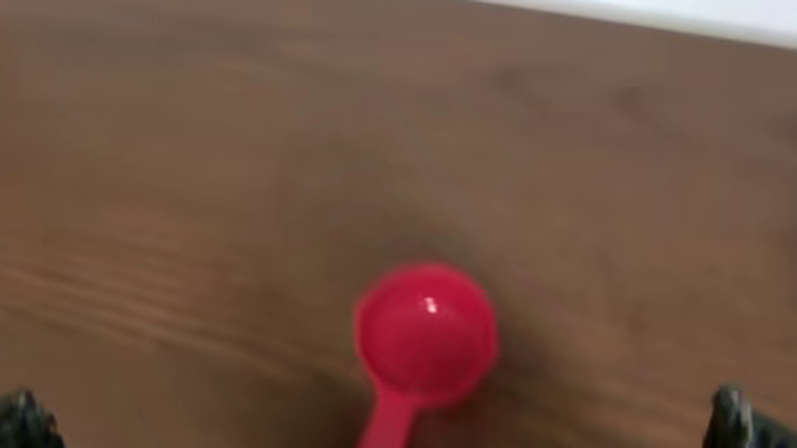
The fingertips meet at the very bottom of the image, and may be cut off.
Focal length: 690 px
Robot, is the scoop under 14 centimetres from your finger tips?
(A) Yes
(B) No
B
